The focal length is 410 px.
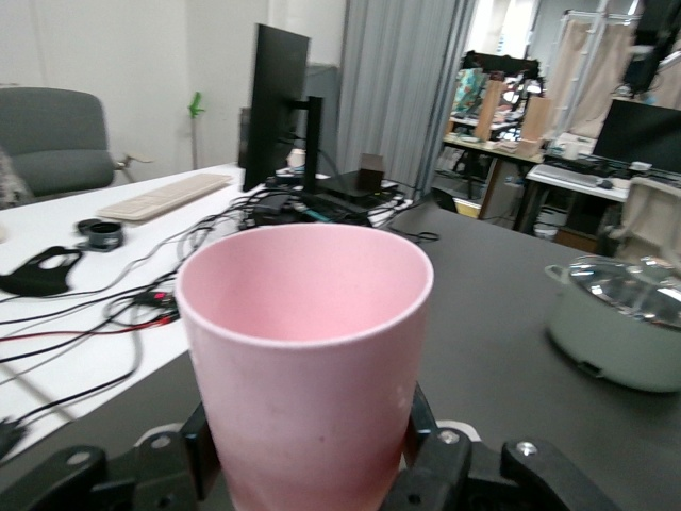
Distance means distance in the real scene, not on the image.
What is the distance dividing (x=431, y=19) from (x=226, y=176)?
59.88 inches

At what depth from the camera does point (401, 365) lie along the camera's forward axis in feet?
0.315

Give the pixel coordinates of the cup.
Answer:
(309, 341)

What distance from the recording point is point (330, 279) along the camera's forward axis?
0.470ft

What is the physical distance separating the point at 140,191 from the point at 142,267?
1.517 feet

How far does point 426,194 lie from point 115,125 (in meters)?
1.751

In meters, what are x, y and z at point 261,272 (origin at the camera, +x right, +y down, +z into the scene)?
(-0.028, 0.004, 0.141)

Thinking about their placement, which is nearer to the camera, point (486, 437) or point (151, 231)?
point (486, 437)

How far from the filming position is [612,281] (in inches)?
27.30

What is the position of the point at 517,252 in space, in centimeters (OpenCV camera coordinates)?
(48.0, -1.9, 113.6)

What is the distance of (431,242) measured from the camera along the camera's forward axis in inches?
44.22

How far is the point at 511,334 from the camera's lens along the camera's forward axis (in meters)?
0.773

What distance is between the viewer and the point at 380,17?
2298 mm

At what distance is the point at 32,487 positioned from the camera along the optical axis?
9.7 centimetres

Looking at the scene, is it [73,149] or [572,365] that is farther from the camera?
[73,149]

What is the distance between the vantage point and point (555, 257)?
3.774ft

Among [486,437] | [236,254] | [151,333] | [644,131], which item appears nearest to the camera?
[236,254]

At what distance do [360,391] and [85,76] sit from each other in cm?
243.5
